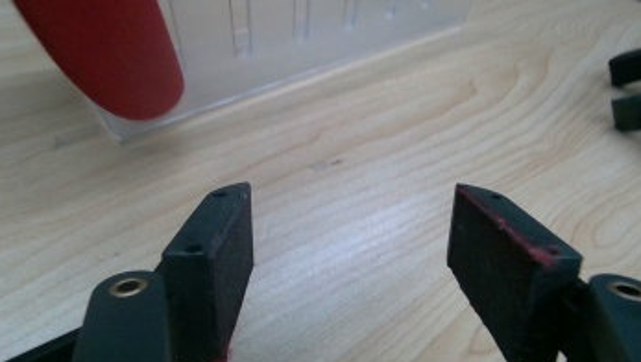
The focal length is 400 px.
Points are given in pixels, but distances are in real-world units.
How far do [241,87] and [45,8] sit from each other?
132 millimetres

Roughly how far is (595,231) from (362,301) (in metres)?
0.135

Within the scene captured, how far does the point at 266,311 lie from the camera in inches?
6.00

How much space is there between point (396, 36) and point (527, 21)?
16.1 centimetres

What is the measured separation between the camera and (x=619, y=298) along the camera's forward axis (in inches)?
2.42

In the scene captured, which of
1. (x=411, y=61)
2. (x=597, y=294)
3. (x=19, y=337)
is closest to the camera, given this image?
(x=597, y=294)

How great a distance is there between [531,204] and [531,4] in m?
0.284

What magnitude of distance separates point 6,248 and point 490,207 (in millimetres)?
175

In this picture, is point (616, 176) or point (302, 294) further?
point (616, 176)

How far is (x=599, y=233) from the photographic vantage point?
205mm

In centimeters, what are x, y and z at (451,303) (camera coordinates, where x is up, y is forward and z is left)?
(-5.2, 16.6, -5.5)

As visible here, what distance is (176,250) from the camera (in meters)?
0.071

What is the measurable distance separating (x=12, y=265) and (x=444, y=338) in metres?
0.170

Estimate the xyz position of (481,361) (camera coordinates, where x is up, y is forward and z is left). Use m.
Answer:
(-0.069, 0.151, -0.062)

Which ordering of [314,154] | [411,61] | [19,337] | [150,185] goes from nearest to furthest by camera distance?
[19,337] → [150,185] → [314,154] → [411,61]

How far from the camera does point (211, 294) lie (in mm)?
71

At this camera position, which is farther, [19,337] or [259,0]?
[259,0]

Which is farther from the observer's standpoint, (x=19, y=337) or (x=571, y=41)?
(x=571, y=41)

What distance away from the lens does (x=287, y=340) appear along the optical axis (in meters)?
0.146

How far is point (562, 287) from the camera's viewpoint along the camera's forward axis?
0.226ft

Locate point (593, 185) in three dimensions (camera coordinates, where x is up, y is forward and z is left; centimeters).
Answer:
(-0.3, 23.0, -15.8)

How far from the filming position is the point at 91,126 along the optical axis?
0.669ft

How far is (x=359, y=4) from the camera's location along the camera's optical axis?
0.817 ft
